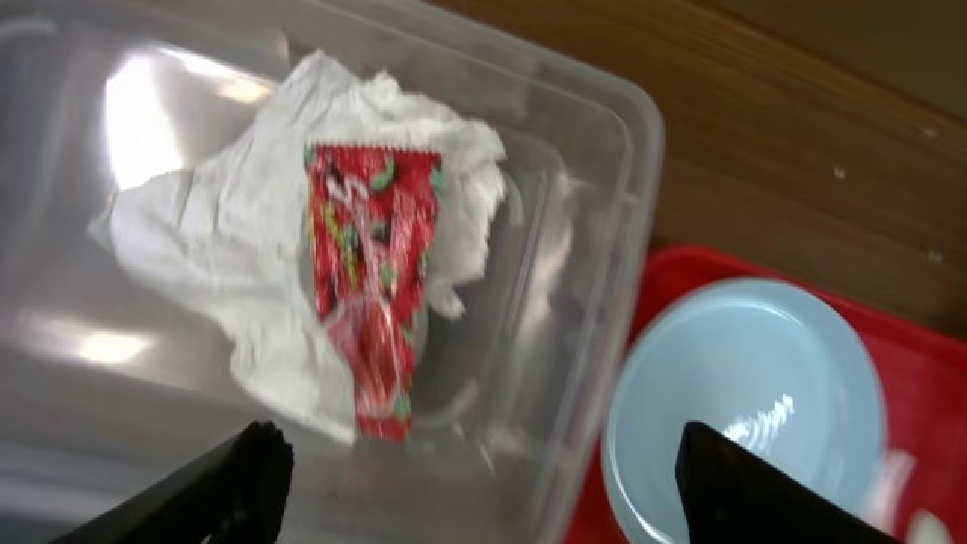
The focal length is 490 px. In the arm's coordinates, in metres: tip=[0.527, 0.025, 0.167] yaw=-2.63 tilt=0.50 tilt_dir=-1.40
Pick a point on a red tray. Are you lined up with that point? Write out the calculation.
Red tray: pixel (917, 357)
Where the gripper would land: (428, 345)
Gap right in the picture ≈ 0.322 m
Gap up in the picture ≈ -0.017 m
Picture right, in the arm's axes = (cos(yaw), sin(yaw)) = (cos(-2.63), sin(-2.63)) = (-0.872, -0.490)
Picture up, in the arm's axes = (-sin(yaw), cos(yaw)) = (0.490, -0.872)
Move = gap right * picture right + gap up * picture up = 0.322 * (-0.872, -0.490) + (-0.017) * (0.490, -0.872) = (-0.289, -0.143) m
Goal = tip + move = (0.527, 0.025) + (-0.289, -0.143) = (0.238, -0.118) m
Distance to move = sqrt((-0.289)^2 + (-0.143)^2) = 0.322 m
Lined up (within 0.02 m)? 0.322 >= 0.02, so no
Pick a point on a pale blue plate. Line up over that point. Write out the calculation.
Pale blue plate: pixel (750, 363)
Where the gripper would land: (428, 345)
Gap right in the picture ≈ 0.194 m
Gap up in the picture ≈ -0.017 m
Picture right, in the arm's axes = (cos(yaw), sin(yaw)) = (cos(-2.63), sin(-2.63)) = (-0.872, -0.490)
Picture up, in the arm's axes = (-sin(yaw), cos(yaw)) = (0.490, -0.872)
Move = gap right * picture right + gap up * picture up = 0.194 * (-0.872, -0.490) + (-0.017) * (0.490, -0.872) = (-0.177, -0.080) m
Goal = tip + move = (0.527, 0.025) + (-0.177, -0.080) = (0.350, -0.055) m
Distance to move = sqrt((-0.177)^2 + (-0.080)^2) = 0.194 m
Lined up before the move (within 0.02 m)? 0.194 >= 0.02, so no
